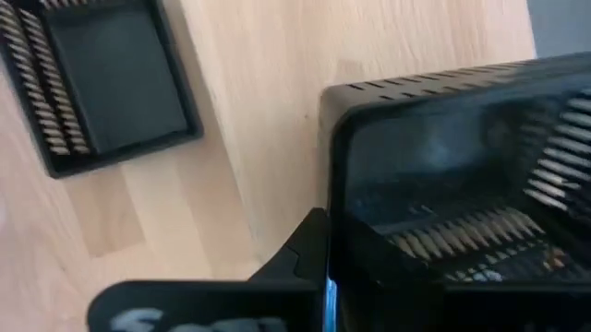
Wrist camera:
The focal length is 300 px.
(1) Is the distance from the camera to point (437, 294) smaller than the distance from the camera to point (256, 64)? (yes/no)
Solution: yes
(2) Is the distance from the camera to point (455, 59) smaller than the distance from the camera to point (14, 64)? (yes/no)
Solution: no
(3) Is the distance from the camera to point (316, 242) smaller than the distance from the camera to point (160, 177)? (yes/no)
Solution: yes
